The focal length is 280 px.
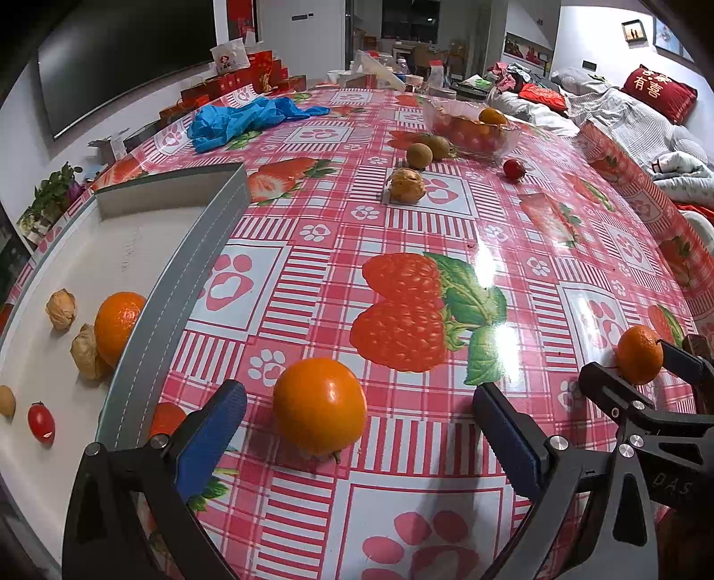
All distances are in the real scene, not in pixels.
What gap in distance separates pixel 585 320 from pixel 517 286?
2.27 inches

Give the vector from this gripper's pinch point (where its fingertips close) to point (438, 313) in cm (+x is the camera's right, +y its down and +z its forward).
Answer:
(4.2, -3.0, 1.0)

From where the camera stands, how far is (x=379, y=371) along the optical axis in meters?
0.122

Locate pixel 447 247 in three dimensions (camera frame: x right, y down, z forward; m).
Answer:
(0.058, -0.037, 0.171)

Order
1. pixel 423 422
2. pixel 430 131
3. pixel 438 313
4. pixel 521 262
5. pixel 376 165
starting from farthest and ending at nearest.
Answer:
1. pixel 430 131
2. pixel 376 165
3. pixel 521 262
4. pixel 438 313
5. pixel 423 422

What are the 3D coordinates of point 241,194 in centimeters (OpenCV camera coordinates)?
(-8.8, -8.3, 18.2)

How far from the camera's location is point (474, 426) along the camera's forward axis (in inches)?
4.16

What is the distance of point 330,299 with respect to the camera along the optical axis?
145 mm

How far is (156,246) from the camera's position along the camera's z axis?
16.7 cm

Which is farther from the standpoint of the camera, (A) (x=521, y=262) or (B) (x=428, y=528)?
(A) (x=521, y=262)

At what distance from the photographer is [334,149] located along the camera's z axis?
0.856ft

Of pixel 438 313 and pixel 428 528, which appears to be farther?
pixel 438 313

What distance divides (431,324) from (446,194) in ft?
0.434

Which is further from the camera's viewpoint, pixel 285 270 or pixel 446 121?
pixel 446 121

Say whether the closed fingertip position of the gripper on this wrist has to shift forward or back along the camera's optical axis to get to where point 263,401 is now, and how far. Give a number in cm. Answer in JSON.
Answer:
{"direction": "back", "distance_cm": 1.9}

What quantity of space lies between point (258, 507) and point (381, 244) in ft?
0.521

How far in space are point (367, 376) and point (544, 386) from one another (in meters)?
0.093

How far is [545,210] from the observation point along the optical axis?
0.212 m

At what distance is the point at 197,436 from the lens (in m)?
0.066

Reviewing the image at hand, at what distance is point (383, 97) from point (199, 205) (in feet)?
1.477

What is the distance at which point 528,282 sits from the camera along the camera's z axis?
0.156 metres

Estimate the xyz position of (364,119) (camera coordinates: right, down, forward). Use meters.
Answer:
(0.008, -0.275, 0.341)

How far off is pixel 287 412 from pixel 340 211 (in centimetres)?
15.0

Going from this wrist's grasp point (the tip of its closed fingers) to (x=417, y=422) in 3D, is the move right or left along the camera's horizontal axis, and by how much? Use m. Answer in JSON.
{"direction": "right", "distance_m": 0.025}

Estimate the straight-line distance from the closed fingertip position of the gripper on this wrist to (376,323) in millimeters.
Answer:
28

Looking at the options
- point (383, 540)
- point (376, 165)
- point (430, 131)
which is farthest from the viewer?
point (430, 131)

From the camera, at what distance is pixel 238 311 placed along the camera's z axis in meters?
0.140
